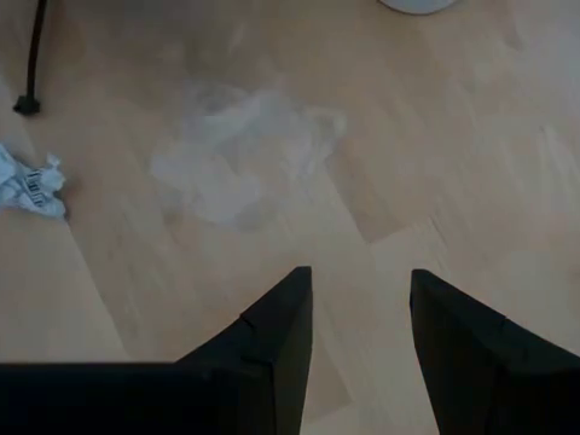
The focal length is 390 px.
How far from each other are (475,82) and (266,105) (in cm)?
12.7

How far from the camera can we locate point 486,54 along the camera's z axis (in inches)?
9.14

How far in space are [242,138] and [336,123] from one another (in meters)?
0.055

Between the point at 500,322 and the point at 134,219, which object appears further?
the point at 134,219

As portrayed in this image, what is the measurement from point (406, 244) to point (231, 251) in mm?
95

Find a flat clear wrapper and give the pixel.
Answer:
(243,148)

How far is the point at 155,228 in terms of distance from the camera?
0.216 metres

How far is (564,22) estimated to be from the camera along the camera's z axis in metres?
0.236

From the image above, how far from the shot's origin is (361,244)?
211 millimetres

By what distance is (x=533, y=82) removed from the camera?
0.228 m

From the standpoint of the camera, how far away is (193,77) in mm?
233

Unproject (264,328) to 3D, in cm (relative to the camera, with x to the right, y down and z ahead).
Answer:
(-0.5, 2.0, 7.1)

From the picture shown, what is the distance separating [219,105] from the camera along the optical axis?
0.229 meters

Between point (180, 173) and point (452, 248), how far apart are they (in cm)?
15.6

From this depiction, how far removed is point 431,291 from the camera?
0.275ft

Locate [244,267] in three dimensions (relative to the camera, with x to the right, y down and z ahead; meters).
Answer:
(-0.023, 0.027, 0.210)

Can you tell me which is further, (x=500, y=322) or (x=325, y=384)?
(x=325, y=384)
